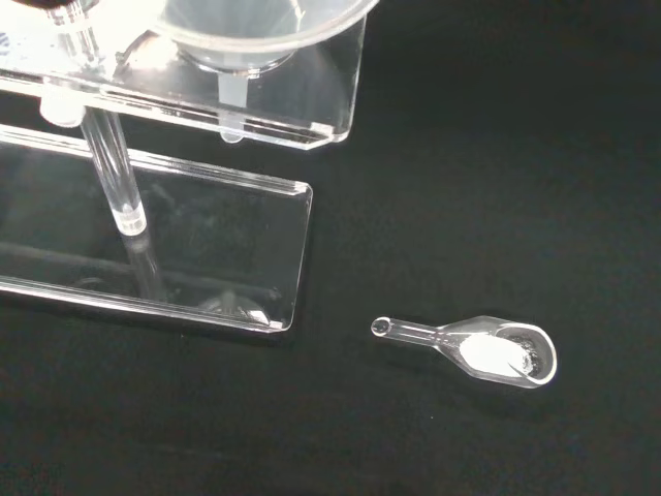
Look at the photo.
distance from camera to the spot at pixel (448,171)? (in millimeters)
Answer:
420 mm
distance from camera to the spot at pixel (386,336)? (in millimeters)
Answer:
364 mm
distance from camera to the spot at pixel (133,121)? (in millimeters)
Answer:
397 mm
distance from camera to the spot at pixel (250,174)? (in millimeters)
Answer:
394 mm
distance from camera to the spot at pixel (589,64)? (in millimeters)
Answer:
478 mm
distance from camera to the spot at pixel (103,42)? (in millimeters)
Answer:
195 mm
